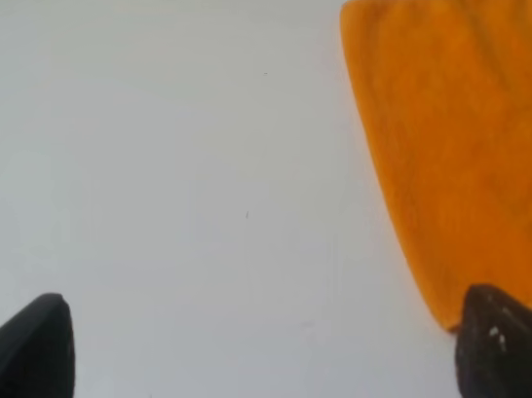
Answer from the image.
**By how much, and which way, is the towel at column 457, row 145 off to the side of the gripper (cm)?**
right by 16.9cm

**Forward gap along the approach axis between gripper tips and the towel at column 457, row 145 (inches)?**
13.4in

